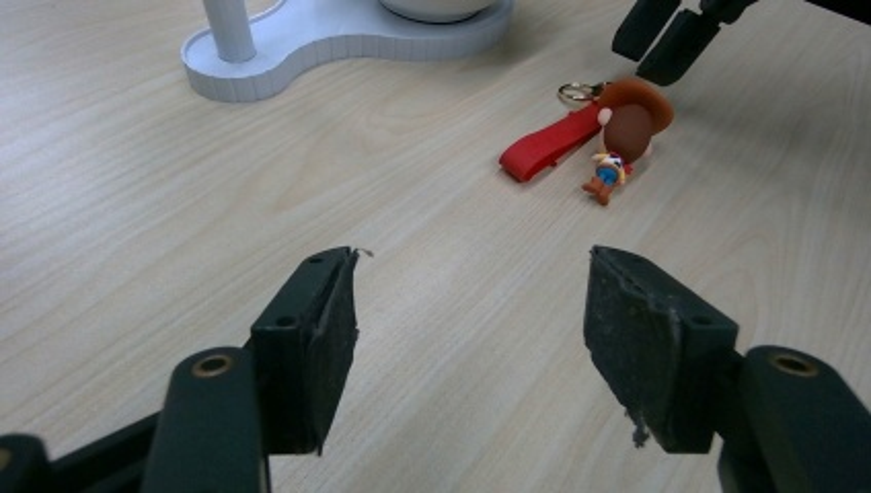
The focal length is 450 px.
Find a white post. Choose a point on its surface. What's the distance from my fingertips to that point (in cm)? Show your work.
Where the fingertips would meet: at (473, 276), depth ≈ 11.4 cm
White post: at (241, 40), depth ≈ 24.0 cm
Ahead = object depth − fingertip depth = 24.0 − 11.4 = 12.6 cm
Right of the fingertips ≈ -11.5 cm
Down from the fingertips ≈ -12.0 cm
Total distance = √(ahead² + right² + down²) = √(12.6² + (-11.5)² + (-12.0)²) = 20.9 cm
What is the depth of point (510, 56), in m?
0.307
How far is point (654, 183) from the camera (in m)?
0.246
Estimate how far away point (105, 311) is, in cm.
16.6
